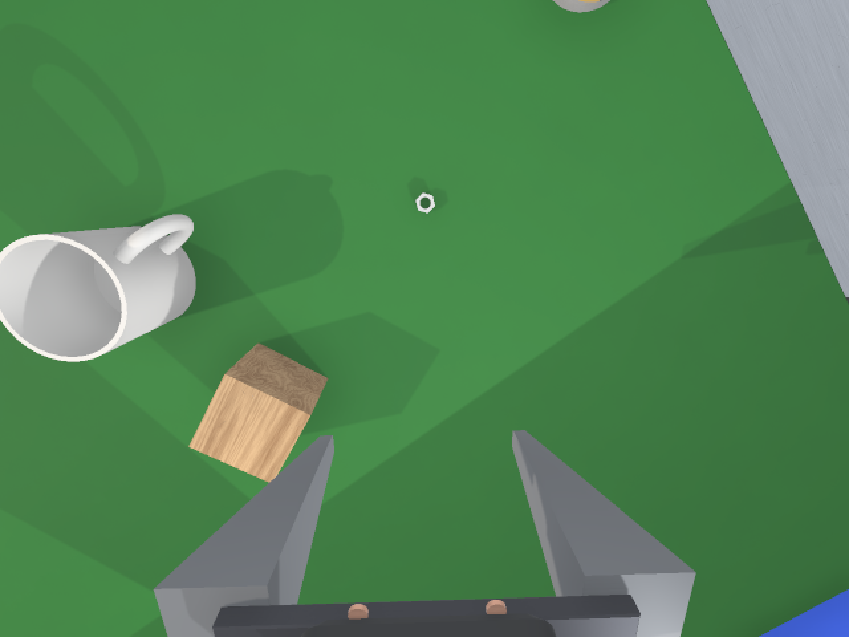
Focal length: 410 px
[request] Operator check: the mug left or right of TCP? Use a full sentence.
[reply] Measured against the claw, the mug lies left.
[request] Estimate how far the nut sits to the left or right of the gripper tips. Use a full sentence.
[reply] The side offset from the fingertips to the nut works out to 0.3 inches right.
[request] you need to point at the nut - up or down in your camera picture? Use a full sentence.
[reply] Going by the hand-eye camera, the hand must shift toward the nut up.
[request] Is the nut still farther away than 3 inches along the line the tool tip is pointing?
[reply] Yes.
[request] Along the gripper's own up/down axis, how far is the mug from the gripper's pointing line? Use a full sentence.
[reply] The vertical component of the mug's offset from the gripper axis, in the wrist image, is 1.4 inches up.
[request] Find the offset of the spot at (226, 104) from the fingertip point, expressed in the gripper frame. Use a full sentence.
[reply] In the end effector's own frame, reaching the spot at (226, 104) takes a move of 5.3 inches left, 6.4 inches up and 6.3 inches forward.
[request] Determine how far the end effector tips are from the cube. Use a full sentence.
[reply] The cube lies roughly 5.7 inches from the fingertips.
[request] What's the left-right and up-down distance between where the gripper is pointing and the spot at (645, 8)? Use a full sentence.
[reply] For a straight-on approach to the spot at (645, 8), shift the end effector 6.0 inches right and 8.7 inches up.
